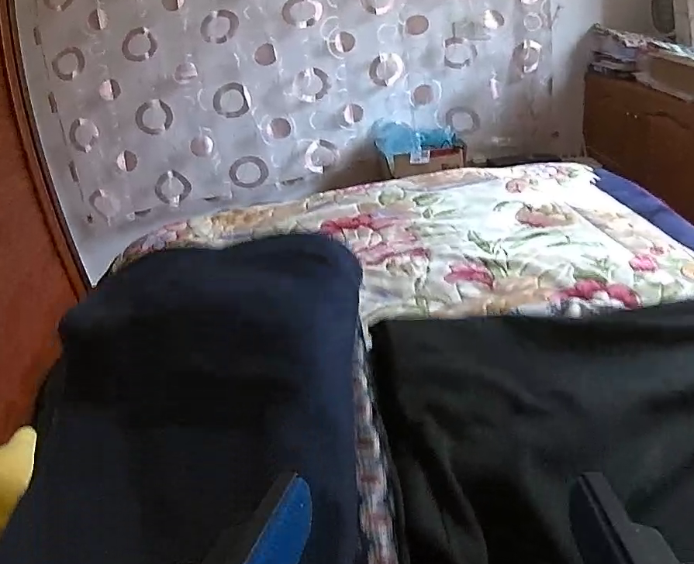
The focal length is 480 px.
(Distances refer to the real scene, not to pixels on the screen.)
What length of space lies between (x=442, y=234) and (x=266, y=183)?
110.8 cm

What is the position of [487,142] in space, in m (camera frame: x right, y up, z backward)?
(0.596, 0.638, -2.019)

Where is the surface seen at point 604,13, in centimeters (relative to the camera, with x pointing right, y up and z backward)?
(110.5, 134.1, -177.0)

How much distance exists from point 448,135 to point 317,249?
5.871 ft

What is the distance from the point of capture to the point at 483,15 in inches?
68.77

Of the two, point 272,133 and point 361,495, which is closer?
point 361,495

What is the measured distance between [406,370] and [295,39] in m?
1.801

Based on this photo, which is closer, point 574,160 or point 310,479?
point 310,479

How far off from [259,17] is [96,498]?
6.143 ft

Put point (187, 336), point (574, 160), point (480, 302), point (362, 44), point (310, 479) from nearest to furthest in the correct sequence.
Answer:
point (310, 479)
point (187, 336)
point (480, 302)
point (362, 44)
point (574, 160)

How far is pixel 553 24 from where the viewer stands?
1.789m

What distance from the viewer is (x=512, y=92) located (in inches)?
75.81

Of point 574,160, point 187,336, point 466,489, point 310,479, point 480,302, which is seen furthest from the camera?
point 574,160

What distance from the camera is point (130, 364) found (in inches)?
8.45

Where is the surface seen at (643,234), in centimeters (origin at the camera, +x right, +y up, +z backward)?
(70.3, 14.2, -99.6)

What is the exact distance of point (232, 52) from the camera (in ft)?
5.554

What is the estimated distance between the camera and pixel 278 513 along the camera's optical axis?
9.6 centimetres

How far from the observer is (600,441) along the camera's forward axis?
222 millimetres

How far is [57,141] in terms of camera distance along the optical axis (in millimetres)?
1696

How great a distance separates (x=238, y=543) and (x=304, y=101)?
1.935 meters

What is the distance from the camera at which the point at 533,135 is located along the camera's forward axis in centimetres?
202.6

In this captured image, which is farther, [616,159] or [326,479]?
[616,159]

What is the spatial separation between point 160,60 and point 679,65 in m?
1.982
